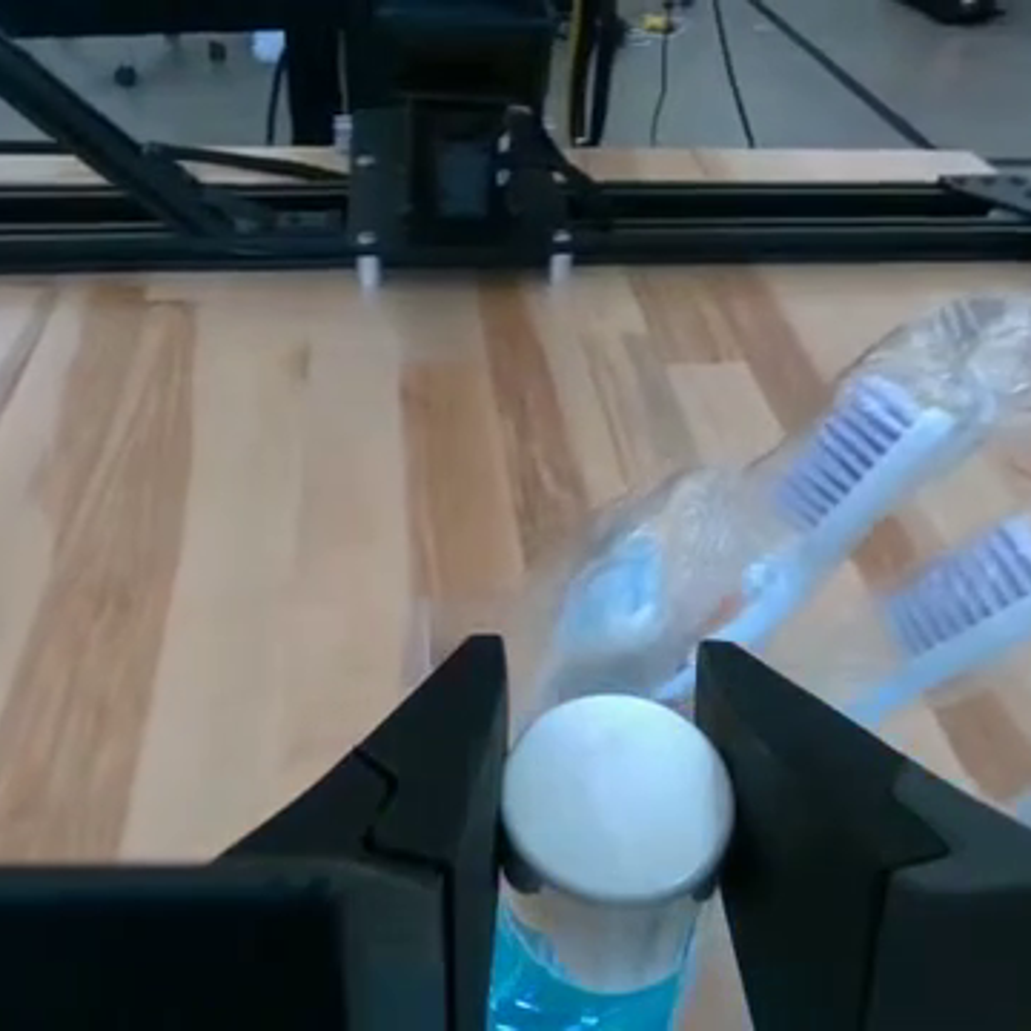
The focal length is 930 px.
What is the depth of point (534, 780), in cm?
8.7
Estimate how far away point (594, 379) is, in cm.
44.7
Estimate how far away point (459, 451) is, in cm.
40.3
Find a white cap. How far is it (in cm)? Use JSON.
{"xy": [617, 800], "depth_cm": 8.6}
